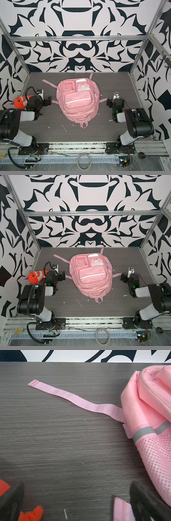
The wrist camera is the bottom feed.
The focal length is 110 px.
[request] Would you say the end effector should go up or down, in its camera view, to point directly at the loose strap at [77, 400]?
[reply] up
[request] how far do I still have to push forward to be even with the loose strap at [77, 400]
Use cm.
[reply] 18.4 cm
